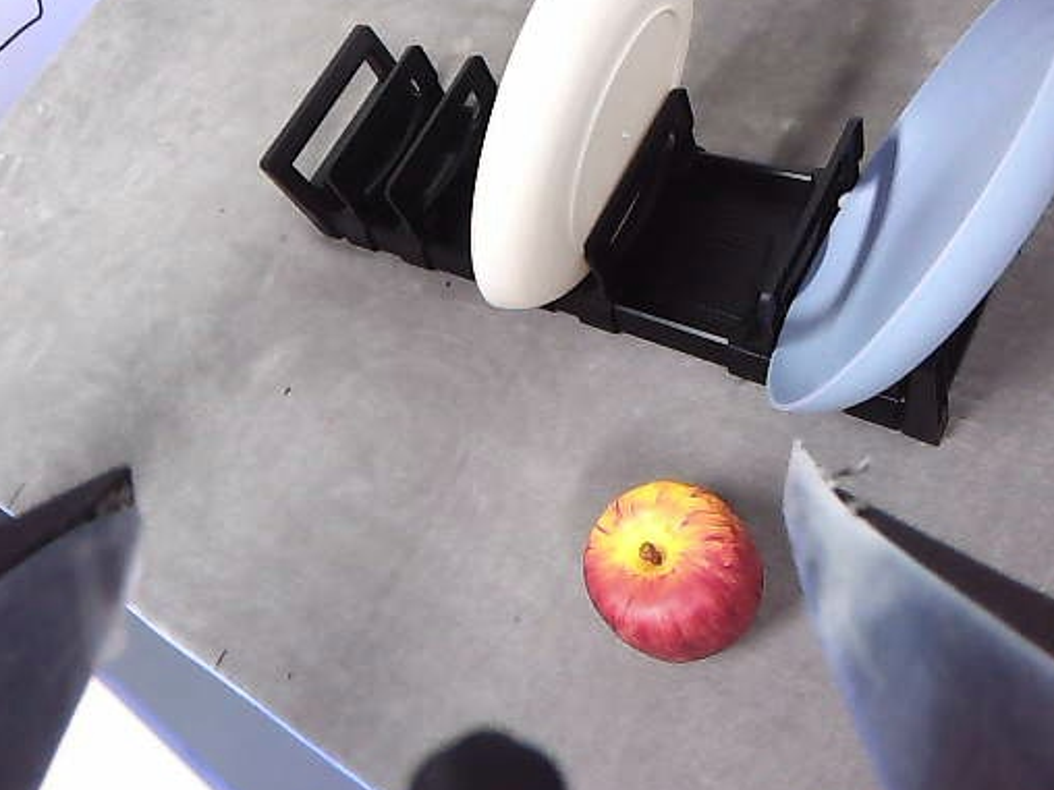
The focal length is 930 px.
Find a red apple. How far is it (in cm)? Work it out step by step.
Position in the image: (675, 569)
Opposite edges: (597, 608), (748, 533)
Apparent span = √((748 − 597)² + (608 − 533)²) = 169 px
True span ≈ 6.9 cm
Distance from the camera = focal length × true span ÷ apparent span = 930 × 6.9 ÷ 169 = 38.0 cm
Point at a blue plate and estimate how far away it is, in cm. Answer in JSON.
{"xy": [934, 216], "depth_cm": 41.0}
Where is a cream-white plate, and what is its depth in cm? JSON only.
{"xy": [581, 100], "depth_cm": 37.2}
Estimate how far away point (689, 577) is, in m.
0.37
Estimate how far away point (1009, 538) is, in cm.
38.9
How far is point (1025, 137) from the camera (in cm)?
28.1
